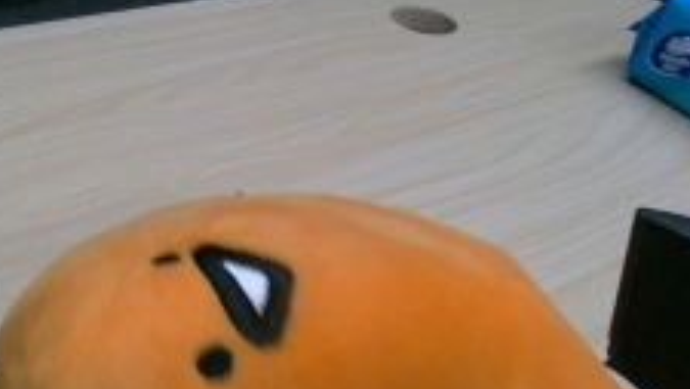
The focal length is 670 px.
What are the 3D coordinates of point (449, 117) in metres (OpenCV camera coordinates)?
(0.058, -0.044, 0.395)

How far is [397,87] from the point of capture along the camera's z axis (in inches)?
16.25

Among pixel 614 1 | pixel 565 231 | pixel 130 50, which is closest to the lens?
pixel 565 231

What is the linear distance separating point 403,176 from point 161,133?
0.123 meters

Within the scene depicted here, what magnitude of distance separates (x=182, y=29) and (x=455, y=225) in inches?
8.94

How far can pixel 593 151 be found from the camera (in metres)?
0.394

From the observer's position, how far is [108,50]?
15.22 inches

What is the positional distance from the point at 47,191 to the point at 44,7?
193.5 cm

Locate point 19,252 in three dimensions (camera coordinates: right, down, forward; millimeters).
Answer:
(-128, 23, 246)

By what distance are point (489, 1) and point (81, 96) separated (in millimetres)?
351

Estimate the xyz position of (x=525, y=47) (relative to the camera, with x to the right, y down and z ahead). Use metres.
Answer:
(0.126, -0.105, 0.497)

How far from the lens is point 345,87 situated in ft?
1.317

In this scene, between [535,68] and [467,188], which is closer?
[467,188]

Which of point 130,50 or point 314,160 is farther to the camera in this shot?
point 130,50

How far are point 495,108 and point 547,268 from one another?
0.136 m

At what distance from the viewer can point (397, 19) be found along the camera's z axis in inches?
19.58

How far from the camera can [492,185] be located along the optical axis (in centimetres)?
34.8

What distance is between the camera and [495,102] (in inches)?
16.56

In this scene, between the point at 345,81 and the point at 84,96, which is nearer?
the point at 84,96

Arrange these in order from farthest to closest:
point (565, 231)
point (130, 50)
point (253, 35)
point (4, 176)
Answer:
point (253, 35) → point (130, 50) → point (565, 231) → point (4, 176)

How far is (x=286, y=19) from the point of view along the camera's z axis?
18.32 inches

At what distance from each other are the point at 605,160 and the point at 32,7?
197.4 centimetres

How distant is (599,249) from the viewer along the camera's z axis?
32.2 centimetres
